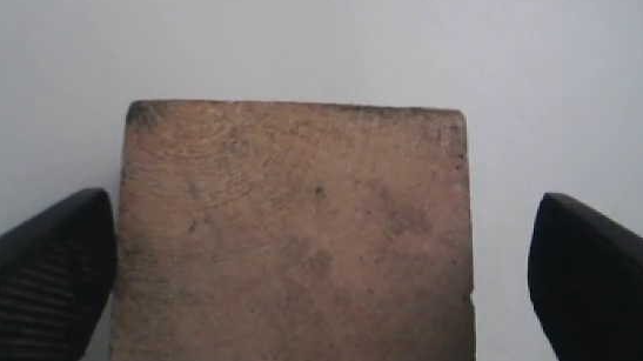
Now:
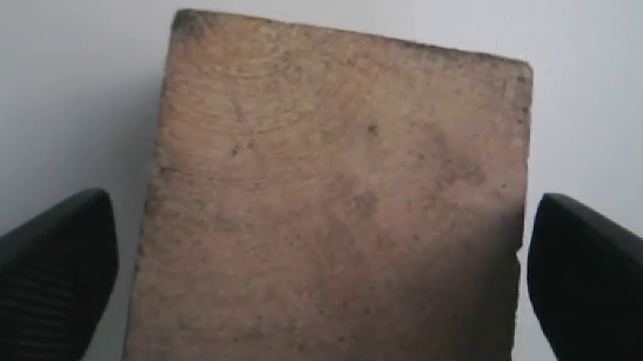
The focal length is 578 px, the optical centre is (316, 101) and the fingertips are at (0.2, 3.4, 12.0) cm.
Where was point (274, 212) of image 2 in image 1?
[234, 281]
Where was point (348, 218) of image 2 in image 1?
[304, 279]
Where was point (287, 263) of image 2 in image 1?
[250, 329]
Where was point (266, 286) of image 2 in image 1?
[232, 354]
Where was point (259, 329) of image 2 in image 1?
out of view
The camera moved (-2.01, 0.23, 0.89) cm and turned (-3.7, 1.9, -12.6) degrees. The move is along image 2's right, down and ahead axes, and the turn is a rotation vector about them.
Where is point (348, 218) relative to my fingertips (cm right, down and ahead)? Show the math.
Match in image 1: (304, 279)
Lens distortion: small
With the camera's turn undone = (304, 279) rotated by (3.7, -1.9, 12.6) degrees = (251, 231)
Disparity in x = 251 - 348 = -97 px
Pixels from centre = 251 - 316 = -65 px
Depth = (focal length * move right - pixels from centre * move ahead) / disparity = (578 * (-2.01) - (-65) * 0.89) / (-97) = (-1161.78 - (-57.85)) / (-97) = -1103.93 / (-97) = 11.4 cm
Right of the camera = (x - centre x) * depth / focal length = (348 - 316) * 11.4 / 578 = 0.6 cm
Down from the camera = (y - centre y) * depth / focal length = (218 - 101) * 11.4 / 578 = 2.3 cm
Offset = (right, down, depth) - fingertips = (0.6, 2.3, 11.4) - (0.2, 3.4, 12.0) = (0.4, -1.1, -0.6) cm
Would closing now pinch that exact spot? maybe
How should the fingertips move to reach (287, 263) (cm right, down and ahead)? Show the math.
Match in image 1: (250, 329)
Lens distortion: small
With the camera's turn undone = (250, 329) rotated by (3.7, -1.9, 12.6) degrees = (189, 267)
Disparity in x = 189 - 287 = -98 px
Pixels from centre = 189 - 316 = -127 px
Depth = (focal length * move right - pixels from centre * move ahead) / disparity = (578 * (-2.01) - (-127) * 0.89) / (-98) = (-1161.78 - (-113.03)) / (-98) = -1048.75 / (-98) = 10.7 cm
Right of the camera = (x - centre x) * depth / focal length = (287 - 316) * 10.7 / 578 = -0.5 cm
Down from the camera = (y - centre y) * depth / focal length = (263 - 101) * 10.7 / 578 = 3.0 cm
Offset = (right, down, depth) - fingertips = (-0.5, 3.0, 10.7) - (0.2, 3.4, 12.0) = (-0.7, -0.4, -1.3) cm
Would closing now pinch that exact spot? yes
